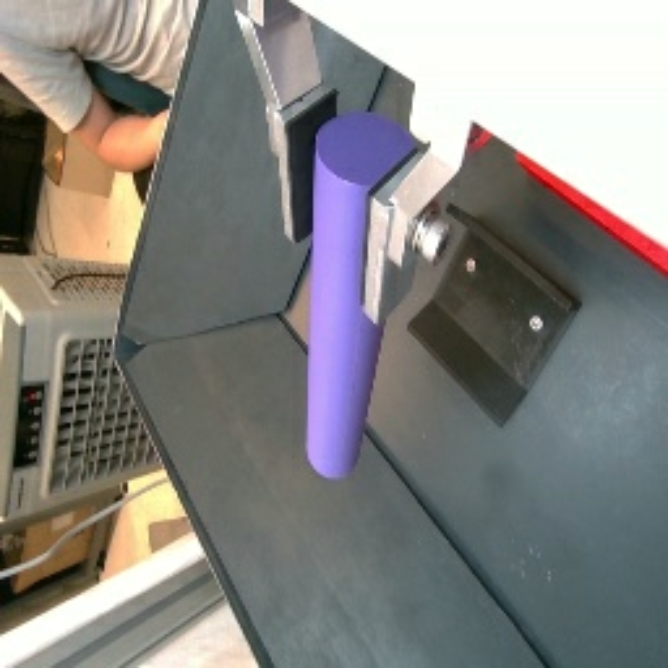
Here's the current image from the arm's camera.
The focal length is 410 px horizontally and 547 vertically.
Pick the farther one: the surface at [246, 280] or the surface at [56, 204]. surface at [56, 204]
Which of the surface at [181, 37] and the surface at [225, 76] is at the front, depth-wise? surface at [225, 76]
What depth does the camera see the surface at [43, 131] at in cm? A rough figure will do. 317
